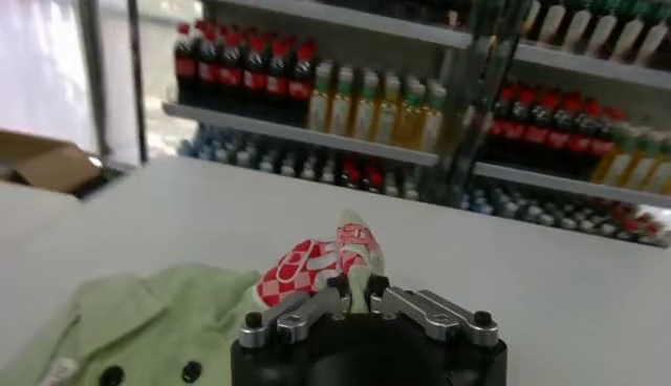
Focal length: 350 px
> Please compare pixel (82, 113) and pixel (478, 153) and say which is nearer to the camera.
pixel (478, 153)
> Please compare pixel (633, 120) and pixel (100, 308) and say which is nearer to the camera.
pixel (100, 308)
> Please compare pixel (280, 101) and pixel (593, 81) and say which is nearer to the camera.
pixel (280, 101)
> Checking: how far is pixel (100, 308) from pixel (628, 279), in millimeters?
667
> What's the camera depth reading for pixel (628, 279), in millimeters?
504
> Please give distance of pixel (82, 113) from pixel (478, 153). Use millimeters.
1968
